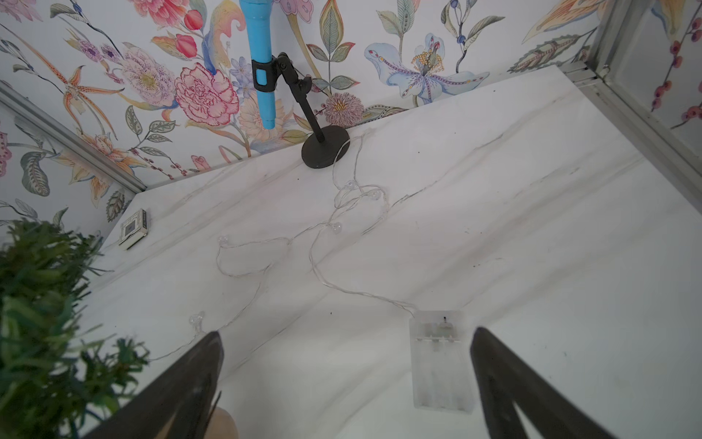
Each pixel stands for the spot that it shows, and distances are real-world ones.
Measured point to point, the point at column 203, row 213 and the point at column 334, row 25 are 46.3 centimeters apart.
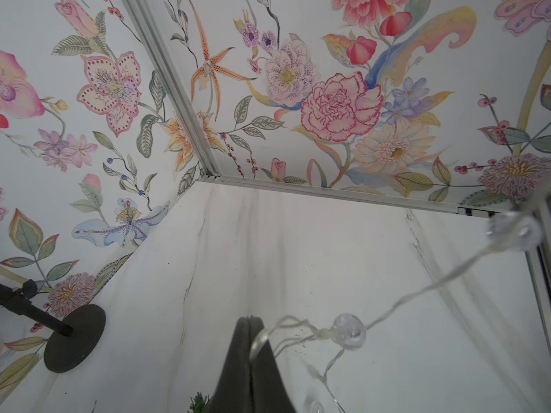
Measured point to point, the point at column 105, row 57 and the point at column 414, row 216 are 68.8 centimeters apart.
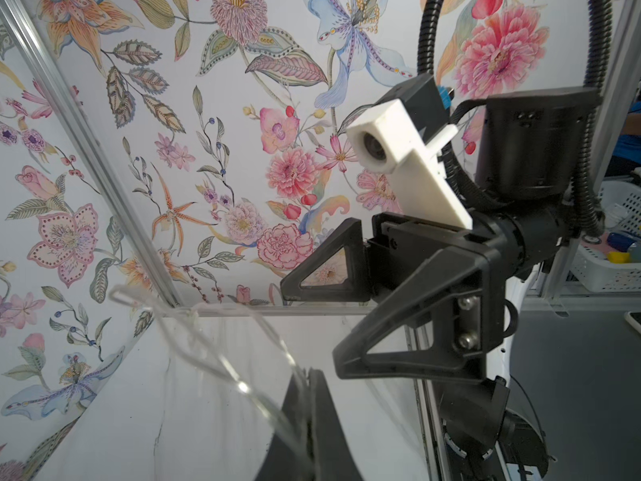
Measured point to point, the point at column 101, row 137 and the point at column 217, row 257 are 38.3 centimeters apart.
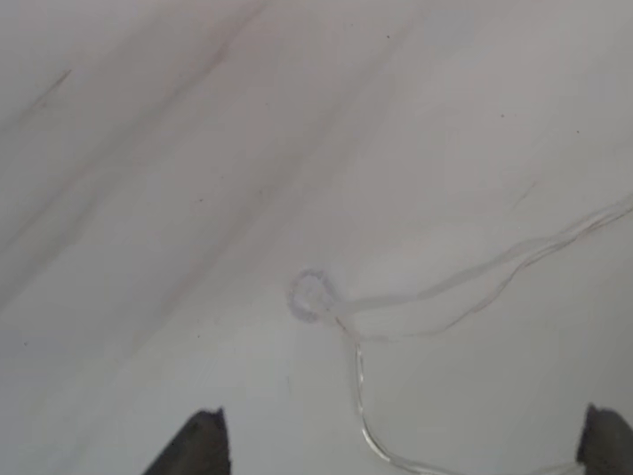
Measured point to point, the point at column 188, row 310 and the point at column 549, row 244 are 12.8 centimeters apart.
